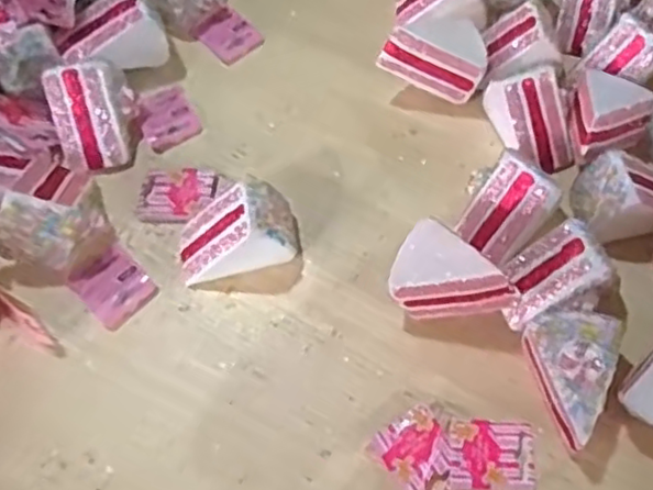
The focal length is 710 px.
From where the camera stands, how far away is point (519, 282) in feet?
1.756

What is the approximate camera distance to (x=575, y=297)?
0.513 m

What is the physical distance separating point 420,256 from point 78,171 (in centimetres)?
30.9

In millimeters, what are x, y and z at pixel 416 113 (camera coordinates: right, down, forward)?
(84, -123, 650)

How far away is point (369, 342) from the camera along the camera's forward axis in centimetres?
55.8

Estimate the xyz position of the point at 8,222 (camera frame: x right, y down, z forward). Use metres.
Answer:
(-0.232, -0.019, 0.567)

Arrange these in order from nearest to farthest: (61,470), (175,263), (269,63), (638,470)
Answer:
1. (638,470)
2. (61,470)
3. (175,263)
4. (269,63)

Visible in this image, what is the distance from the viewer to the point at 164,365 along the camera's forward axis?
22.44 inches

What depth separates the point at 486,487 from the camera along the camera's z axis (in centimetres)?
49.8

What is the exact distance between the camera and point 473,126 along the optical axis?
0.636 m

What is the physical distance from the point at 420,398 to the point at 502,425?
6.5 centimetres

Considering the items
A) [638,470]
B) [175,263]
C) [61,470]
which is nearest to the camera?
[638,470]

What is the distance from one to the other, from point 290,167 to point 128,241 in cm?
14.7

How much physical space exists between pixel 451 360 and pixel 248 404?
0.154 meters

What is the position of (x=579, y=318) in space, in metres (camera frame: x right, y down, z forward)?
(0.180, 0.052, 0.489)

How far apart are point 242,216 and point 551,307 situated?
0.791 feet

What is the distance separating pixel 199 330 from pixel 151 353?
0.038 metres

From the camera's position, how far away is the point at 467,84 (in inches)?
23.99

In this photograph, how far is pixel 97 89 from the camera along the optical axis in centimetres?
63.0

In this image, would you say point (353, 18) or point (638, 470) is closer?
point (638, 470)

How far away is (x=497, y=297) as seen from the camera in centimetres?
50.5

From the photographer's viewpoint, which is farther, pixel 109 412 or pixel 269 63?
pixel 269 63

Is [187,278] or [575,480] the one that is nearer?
[575,480]
